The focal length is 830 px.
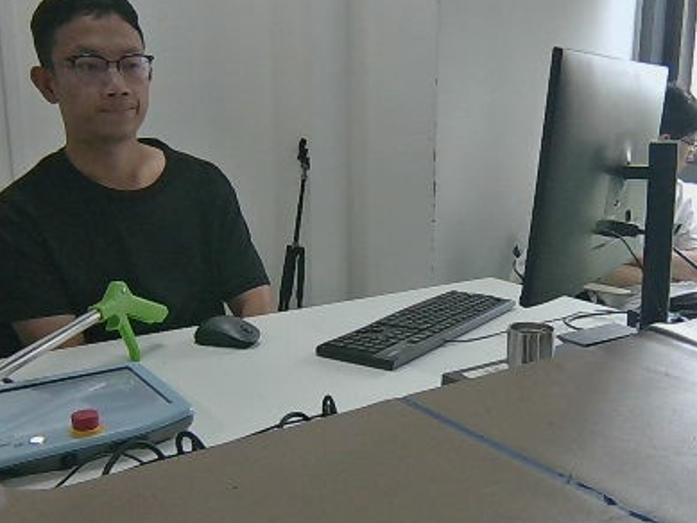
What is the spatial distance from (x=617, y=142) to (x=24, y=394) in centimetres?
85.1

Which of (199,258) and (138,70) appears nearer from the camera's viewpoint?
(138,70)

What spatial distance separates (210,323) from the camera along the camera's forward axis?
1343mm

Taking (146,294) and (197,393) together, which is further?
(146,294)

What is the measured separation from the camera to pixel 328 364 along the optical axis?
1.234 metres

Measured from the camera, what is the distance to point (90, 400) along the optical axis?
40.30 inches

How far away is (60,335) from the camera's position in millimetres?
1113

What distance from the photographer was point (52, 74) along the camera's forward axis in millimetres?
1412

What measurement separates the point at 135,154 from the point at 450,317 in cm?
62.2

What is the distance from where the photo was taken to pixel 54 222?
4.739 feet

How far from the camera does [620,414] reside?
77.2cm

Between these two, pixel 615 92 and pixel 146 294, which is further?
pixel 146 294

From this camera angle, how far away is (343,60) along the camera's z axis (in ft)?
8.457

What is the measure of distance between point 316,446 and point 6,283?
87.9 centimetres

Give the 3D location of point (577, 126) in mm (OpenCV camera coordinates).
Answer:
(285, -169, 1027)

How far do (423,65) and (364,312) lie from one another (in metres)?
1.052

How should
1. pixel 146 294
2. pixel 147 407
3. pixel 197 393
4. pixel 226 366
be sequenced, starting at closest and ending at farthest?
pixel 147 407 → pixel 197 393 → pixel 226 366 → pixel 146 294

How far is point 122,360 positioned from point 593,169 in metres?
0.708

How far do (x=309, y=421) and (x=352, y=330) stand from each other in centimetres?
64.0

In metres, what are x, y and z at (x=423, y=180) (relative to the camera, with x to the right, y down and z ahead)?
(0.217, -0.234, 2.403)

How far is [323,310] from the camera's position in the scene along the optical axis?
1549mm

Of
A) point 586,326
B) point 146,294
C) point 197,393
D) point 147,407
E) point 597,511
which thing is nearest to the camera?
point 597,511

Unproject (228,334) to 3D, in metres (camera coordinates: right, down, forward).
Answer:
(-0.186, 0.114, 1.321)
